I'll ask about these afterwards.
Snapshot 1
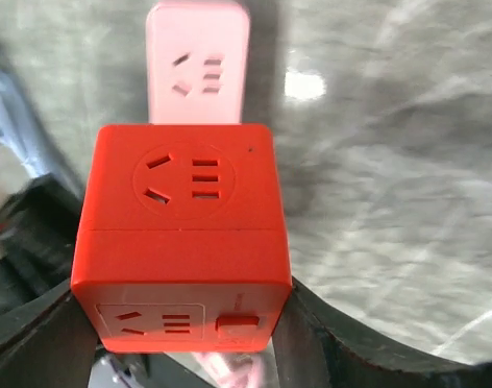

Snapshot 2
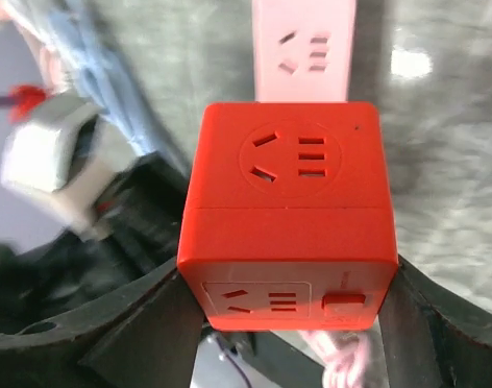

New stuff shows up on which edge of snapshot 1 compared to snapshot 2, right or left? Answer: right
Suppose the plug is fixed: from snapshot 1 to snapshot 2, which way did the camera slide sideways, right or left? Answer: left
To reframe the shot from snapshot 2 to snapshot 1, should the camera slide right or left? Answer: right
